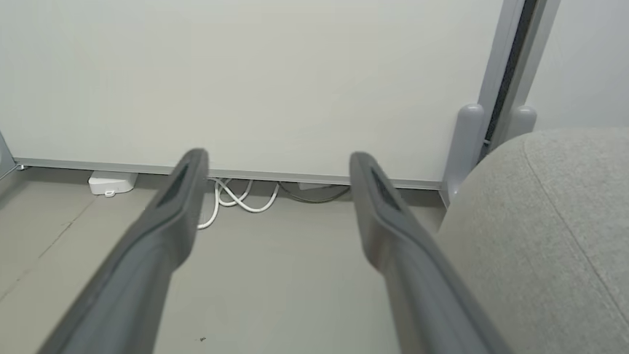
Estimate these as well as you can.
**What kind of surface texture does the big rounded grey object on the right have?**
speckled woven fabric

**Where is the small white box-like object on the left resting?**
on the floor, by the panel's bottom edge

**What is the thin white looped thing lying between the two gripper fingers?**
cable

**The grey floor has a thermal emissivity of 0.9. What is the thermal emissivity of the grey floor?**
0.9

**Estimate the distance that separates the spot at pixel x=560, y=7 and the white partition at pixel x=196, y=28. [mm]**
538 millimeters

